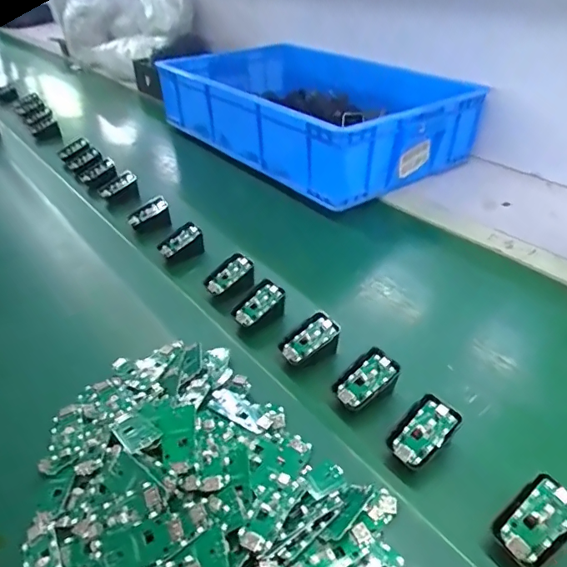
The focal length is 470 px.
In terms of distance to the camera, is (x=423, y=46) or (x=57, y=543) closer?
(x=57, y=543)

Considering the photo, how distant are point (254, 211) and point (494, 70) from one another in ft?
3.160

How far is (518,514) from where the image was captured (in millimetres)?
369

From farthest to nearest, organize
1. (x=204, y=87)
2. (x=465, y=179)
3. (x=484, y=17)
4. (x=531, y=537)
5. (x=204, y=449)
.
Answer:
1. (x=484, y=17)
2. (x=204, y=87)
3. (x=465, y=179)
4. (x=204, y=449)
5. (x=531, y=537)

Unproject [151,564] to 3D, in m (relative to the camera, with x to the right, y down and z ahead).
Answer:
(-0.101, 0.216, 0.362)

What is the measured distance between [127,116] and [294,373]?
4.565 ft

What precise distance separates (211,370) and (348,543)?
0.215 meters

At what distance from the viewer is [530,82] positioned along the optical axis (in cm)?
142.1

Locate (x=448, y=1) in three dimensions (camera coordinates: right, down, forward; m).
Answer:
(0.447, -0.767, 1.283)

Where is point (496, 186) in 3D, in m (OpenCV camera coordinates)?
(0.403, -0.184, 0.894)

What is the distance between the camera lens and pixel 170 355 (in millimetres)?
532

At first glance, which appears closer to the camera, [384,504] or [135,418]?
[384,504]

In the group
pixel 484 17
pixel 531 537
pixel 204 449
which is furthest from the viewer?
pixel 484 17

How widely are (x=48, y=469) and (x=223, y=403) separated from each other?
0.170 meters

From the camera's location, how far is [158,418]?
0.447m

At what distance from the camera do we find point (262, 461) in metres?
0.424

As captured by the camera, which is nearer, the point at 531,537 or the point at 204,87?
the point at 531,537

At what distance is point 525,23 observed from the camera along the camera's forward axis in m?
1.312

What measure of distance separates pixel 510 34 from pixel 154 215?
1164 millimetres

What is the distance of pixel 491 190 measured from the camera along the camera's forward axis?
0.887 metres

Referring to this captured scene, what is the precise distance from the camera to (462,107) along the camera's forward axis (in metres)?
0.880

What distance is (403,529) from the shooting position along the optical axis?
38.5cm

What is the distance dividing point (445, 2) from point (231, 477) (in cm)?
136.8
